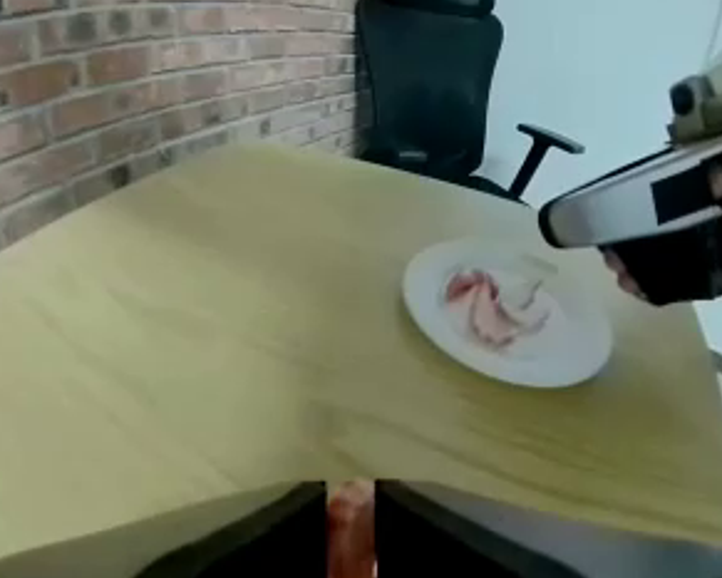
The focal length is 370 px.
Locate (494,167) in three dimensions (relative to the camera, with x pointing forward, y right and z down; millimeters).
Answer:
(1391, 529, -480)

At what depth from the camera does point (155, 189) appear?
38.3cm

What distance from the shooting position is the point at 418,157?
80.4 cm

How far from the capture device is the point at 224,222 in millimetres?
336

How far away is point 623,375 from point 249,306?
0.259 metres

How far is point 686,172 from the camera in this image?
0.126 metres

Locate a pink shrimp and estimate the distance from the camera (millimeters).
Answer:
(348, 571), 99 millimeters

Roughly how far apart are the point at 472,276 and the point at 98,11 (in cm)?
61.7

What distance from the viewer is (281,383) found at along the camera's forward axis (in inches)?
7.91

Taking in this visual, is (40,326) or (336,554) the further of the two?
(40,326)

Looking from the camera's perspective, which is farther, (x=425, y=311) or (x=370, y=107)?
(x=370, y=107)

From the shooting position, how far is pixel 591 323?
0.244m

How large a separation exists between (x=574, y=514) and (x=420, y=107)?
118.1 centimetres

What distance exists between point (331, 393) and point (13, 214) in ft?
1.771

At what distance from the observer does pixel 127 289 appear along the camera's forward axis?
251 mm

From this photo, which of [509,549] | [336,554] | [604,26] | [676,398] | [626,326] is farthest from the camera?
[604,26]

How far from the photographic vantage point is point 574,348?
0.748 ft

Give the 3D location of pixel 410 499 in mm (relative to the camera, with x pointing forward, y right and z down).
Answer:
(93, 14, 58)
